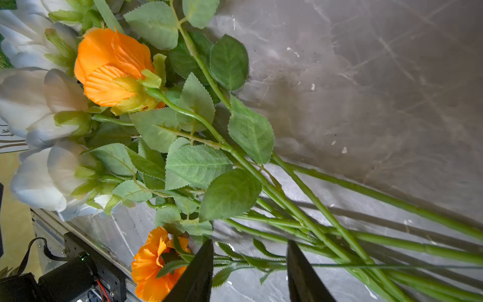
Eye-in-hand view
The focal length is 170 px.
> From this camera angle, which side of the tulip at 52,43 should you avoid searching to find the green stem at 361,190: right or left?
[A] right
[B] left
B
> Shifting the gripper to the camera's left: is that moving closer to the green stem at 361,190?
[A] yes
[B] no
B
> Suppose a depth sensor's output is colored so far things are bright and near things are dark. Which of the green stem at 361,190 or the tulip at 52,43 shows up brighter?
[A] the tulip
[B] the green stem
A
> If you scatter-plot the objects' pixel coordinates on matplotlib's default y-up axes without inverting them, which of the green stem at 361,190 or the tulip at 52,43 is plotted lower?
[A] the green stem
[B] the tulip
B
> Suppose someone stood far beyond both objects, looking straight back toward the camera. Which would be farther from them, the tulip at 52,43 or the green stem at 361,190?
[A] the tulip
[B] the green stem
B
